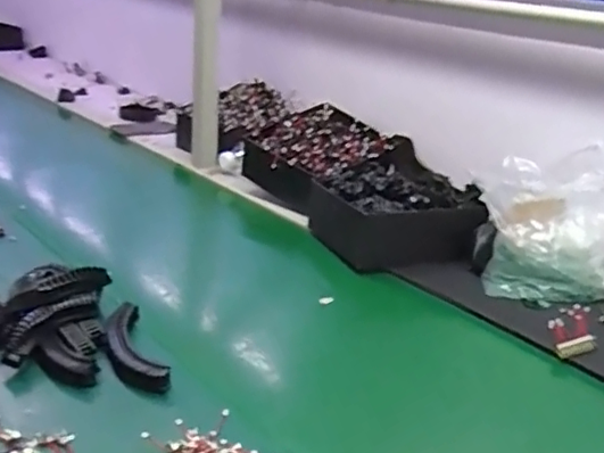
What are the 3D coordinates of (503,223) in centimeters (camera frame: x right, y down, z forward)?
(31.5, -0.4, 105.6)

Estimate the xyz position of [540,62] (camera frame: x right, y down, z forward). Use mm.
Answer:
(456, -314, 1290)

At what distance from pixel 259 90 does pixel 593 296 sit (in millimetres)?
856

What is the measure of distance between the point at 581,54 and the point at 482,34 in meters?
0.20

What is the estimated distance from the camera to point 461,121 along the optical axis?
1.62m

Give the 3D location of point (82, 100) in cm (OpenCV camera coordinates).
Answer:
(-65.0, -37.2, 197.4)

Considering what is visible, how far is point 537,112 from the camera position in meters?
1.45

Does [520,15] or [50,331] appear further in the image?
[520,15]

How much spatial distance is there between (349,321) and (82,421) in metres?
0.47

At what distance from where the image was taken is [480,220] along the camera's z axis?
3.487 ft

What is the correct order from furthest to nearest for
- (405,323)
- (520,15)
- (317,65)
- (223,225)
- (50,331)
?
(317,65) > (223,225) > (520,15) > (405,323) > (50,331)

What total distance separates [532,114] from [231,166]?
0.66 m

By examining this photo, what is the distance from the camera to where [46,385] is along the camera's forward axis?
2.252ft

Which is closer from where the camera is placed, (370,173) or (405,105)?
(370,173)

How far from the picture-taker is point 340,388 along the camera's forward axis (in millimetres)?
998

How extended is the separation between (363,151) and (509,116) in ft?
1.45

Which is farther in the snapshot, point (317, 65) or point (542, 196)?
point (317, 65)

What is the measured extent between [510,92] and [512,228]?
539mm

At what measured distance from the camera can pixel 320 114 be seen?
4.299 feet

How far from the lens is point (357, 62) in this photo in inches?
62.49

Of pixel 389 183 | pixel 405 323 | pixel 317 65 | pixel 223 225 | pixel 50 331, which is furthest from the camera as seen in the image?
pixel 317 65

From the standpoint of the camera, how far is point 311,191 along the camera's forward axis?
3.675 feet

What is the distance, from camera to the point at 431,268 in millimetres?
1035
